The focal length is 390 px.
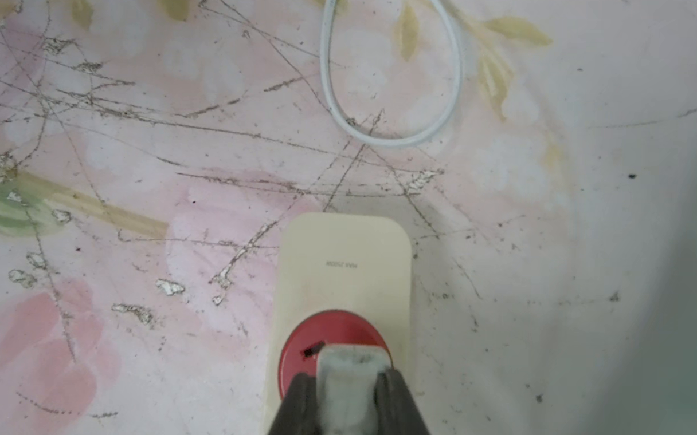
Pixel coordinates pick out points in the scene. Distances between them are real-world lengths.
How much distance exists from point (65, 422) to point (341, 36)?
0.636ft

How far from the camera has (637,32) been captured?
159 mm

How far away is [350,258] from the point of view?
0.132 metres

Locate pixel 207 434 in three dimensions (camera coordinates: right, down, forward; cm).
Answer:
(-5.6, 7.8, 16.0)

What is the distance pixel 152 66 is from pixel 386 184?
12.6 centimetres

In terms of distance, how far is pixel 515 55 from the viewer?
163mm

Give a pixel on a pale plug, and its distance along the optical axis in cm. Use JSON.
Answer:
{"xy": [349, 359], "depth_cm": 10.3}

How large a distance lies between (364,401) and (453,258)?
84 millimetres

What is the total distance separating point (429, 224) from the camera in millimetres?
160

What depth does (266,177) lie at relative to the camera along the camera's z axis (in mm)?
169

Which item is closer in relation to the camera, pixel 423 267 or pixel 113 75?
pixel 423 267

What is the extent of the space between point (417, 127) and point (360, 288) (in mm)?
72

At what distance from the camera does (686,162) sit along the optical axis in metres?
0.152

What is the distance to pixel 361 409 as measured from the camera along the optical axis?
0.273ft

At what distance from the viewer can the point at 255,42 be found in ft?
0.577

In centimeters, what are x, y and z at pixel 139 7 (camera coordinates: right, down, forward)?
(-10.7, -10.1, 18.4)

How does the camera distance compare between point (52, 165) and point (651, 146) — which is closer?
point (651, 146)

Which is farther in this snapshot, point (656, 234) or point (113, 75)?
point (113, 75)
